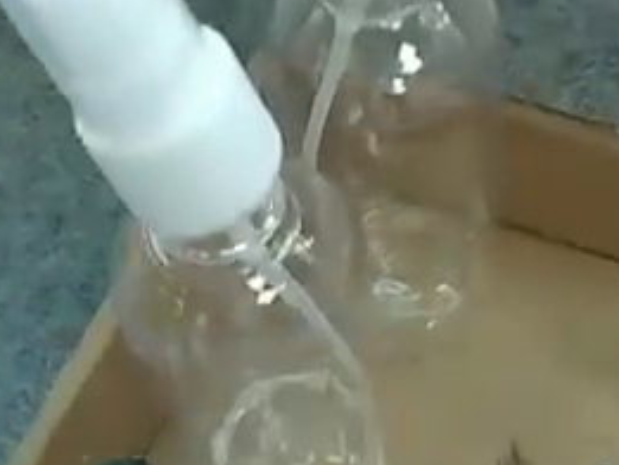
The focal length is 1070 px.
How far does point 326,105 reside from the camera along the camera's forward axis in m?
0.19

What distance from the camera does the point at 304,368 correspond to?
175mm

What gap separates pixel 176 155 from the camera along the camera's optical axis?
12.9 centimetres

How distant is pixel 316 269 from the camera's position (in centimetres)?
15.8

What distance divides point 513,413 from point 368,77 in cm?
9.2

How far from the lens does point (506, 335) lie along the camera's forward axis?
0.799 ft

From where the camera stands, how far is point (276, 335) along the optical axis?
16.4cm

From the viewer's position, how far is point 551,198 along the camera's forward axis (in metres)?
0.24

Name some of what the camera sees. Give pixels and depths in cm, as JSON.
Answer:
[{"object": "far-centre bottle", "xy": [387, 119], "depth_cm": 18.4}, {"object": "tilted bottle", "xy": [273, 406], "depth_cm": 18.3}]

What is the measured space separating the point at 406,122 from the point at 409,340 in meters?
0.08

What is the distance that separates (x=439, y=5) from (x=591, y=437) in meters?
0.11

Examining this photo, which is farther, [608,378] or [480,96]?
[608,378]

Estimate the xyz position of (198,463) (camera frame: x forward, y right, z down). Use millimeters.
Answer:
(237, -25, 52)

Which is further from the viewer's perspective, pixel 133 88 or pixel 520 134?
pixel 520 134

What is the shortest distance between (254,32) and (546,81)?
8.1cm

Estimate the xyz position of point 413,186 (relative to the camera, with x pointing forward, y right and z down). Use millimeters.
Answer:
(203, 20, -9)

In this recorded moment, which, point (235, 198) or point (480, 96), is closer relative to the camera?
point (235, 198)

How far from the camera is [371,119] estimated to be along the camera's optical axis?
18.5 cm
